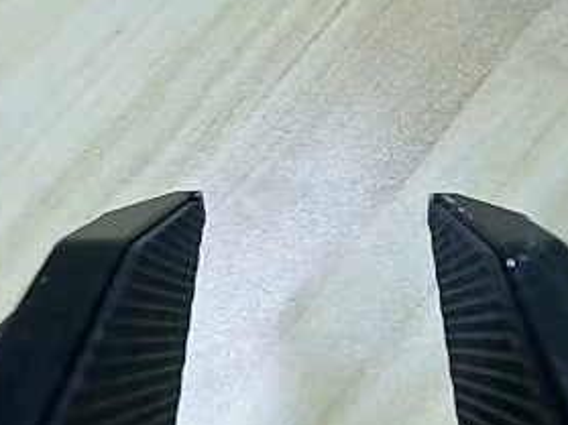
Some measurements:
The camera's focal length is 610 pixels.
(1) How far off is the spot at column 237, row 53 from whoever took this picture, in centimeters?
Solution: 16.7 centimetres
(2) How far is the spot at column 408, row 133 from where the picture was taken, in centimeters?
Solution: 15.3 centimetres
(3) Which one's nearer, the spot at column 412, row 379 or the spot at column 186, row 316?
Solution: the spot at column 186, row 316
(4) What depth does the camera see the spot at column 564, row 57 at, in centimeters?
Solution: 15.0 centimetres
(5) Please determine how far apart the spot at column 169, row 322 and the spot at column 186, row 316 are. Give it in centimeters.
Solution: 1.0 centimetres
(6) Find the depth of the spot at column 169, row 322. Give it in centimeters.
Solution: 8.3 centimetres
(7) how far away is the spot at column 318, row 129 from the camera in this shot
Give it in centimeters.
Solution: 15.8 centimetres
(8) In the actual world, the spot at column 318, row 129 is how far from the spot at column 564, row 57, in centimeters?
Solution: 6.6 centimetres
